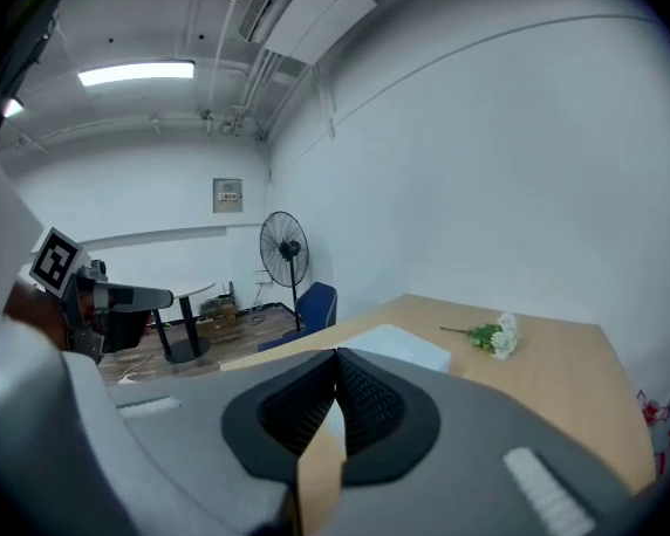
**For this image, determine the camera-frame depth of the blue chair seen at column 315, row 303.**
114.6 centimeters

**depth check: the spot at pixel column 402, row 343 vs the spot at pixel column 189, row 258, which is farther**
the spot at pixel column 189, row 258

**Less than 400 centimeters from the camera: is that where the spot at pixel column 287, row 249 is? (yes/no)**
yes

